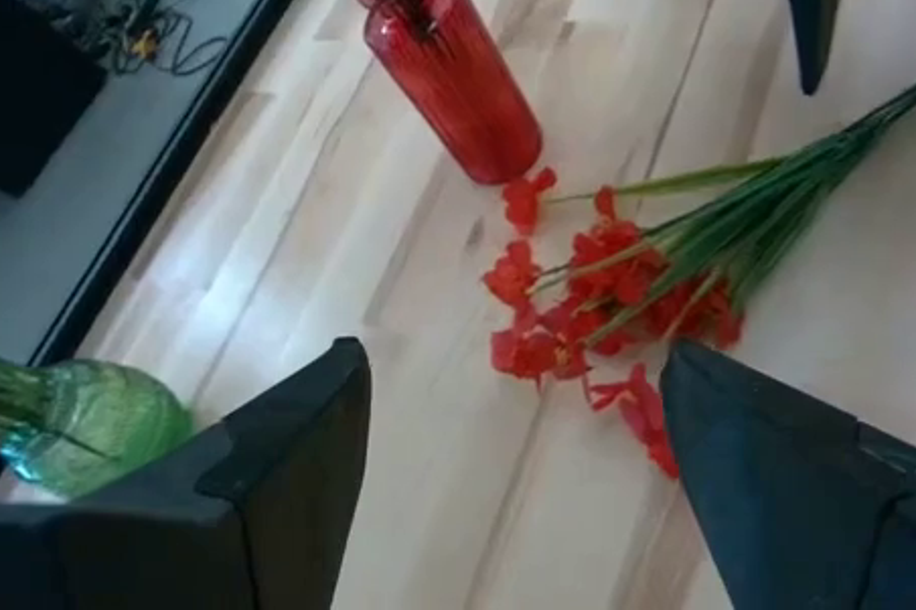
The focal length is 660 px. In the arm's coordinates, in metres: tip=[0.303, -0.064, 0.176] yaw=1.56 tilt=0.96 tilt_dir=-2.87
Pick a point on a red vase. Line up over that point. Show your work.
Red vase: at (432, 43)
Where the gripper would land: (663, 534)
Error right in the image ≈ -0.056 m
Error up in the image ≈ 0.194 m
Image right, in the arm's axes = (cos(yaw), sin(yaw)) = (cos(1.56), sin(1.56)) = (0.011, 1.000)
Image up, in the arm's axes = (-sin(yaw), cos(yaw)) = (-1.000, 0.011)
Move = error right × image right + error up × image up = -0.056 × (0.011, 1.000) + 0.194 × (-1.000, 0.011) = (-0.195, -0.054) m
Target = tip + move = (0.303, -0.064) + (-0.195, -0.054) = (0.108, -0.118) m
Distance to move = √((-0.195)² + (-0.054)²) = 0.202 m
Already lined up (within 0.02 m)? 0.202 ≥ 0.02, so no
